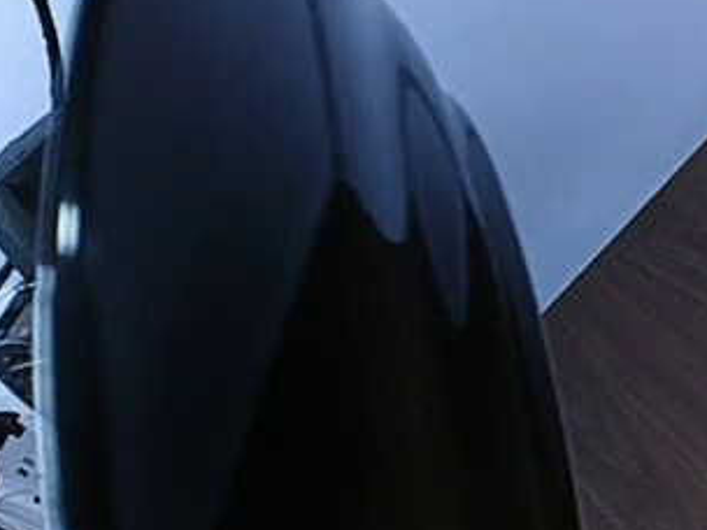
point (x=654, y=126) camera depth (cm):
77.6
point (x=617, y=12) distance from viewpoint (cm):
73.2
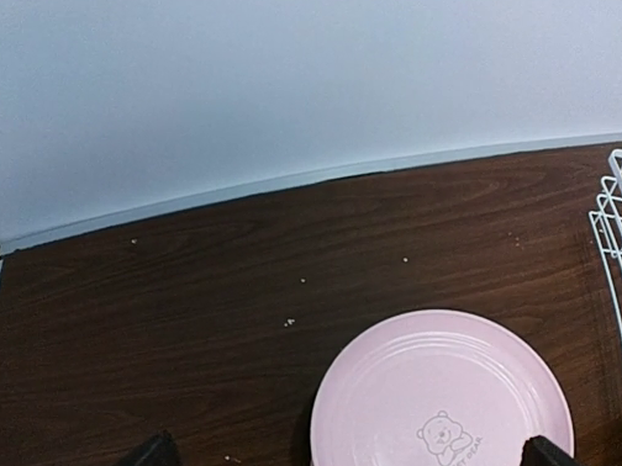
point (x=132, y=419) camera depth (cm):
33.2
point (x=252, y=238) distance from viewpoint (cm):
45.6
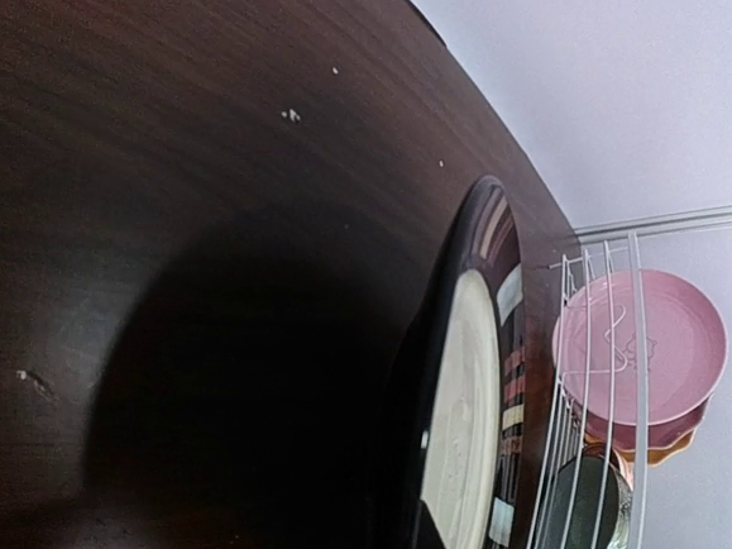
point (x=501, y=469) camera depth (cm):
21.6
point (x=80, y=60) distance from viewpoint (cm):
9.8
